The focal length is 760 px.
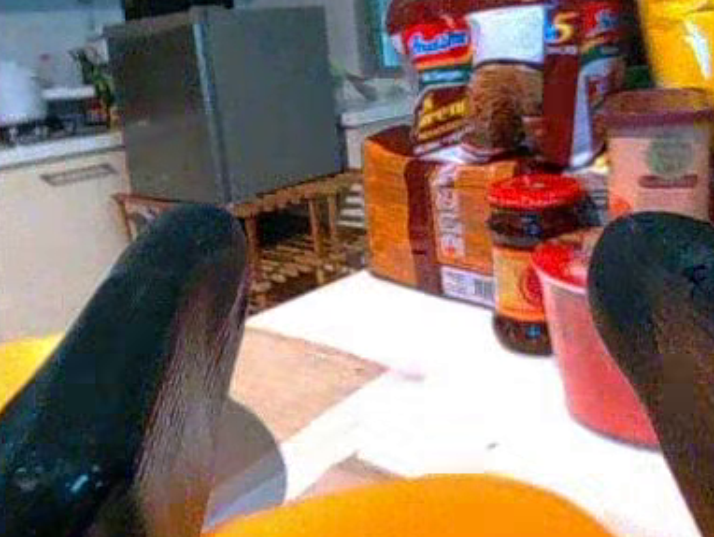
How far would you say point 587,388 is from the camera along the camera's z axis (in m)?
0.378

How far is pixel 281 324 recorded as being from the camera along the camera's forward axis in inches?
22.09

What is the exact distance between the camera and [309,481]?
1.190 ft

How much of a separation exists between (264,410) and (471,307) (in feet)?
0.630

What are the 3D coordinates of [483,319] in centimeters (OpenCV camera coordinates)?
(8.8, 3.5, 53.6)

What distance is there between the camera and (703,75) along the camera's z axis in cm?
41.4

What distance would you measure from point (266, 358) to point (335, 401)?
0.082 metres

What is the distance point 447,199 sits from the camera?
541 mm

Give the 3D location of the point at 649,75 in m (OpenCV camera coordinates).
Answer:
(0.180, -0.119, 0.454)

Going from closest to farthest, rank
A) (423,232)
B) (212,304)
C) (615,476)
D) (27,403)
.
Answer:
(27,403), (212,304), (615,476), (423,232)

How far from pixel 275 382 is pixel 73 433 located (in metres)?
0.408

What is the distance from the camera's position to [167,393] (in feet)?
0.225

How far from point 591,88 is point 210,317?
42.3 centimetres

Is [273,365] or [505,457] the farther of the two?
[273,365]

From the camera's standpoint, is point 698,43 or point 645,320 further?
point 698,43

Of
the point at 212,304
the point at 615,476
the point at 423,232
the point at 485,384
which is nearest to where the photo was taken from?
the point at 212,304

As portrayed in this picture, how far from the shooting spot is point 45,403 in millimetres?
65

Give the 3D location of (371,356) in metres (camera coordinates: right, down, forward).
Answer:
(0.009, 0.056, 0.494)

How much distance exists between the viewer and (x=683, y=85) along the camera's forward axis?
422 millimetres

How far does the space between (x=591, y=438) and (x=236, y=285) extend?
1.039 ft

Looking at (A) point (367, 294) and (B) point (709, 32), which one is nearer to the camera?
(B) point (709, 32)

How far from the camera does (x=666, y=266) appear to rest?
8.5cm
